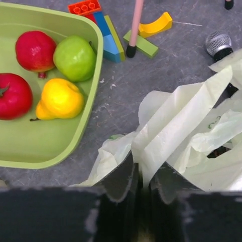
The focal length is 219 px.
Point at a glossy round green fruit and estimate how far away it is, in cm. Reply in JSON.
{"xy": [75, 57], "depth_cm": 37.1}
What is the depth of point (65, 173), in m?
0.382
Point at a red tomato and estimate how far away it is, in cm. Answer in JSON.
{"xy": [6, 96], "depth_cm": 35.4}
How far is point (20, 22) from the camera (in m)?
0.423
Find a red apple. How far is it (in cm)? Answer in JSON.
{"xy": [35, 49], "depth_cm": 37.9}
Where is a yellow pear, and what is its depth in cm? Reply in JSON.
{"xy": [59, 99], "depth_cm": 35.3}
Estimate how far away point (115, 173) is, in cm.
9.4
